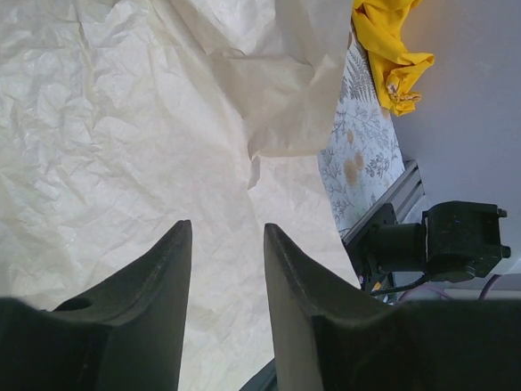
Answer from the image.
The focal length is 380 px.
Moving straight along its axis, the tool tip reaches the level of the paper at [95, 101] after 4.4 inches.
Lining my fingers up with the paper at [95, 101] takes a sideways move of 3.4 inches left.
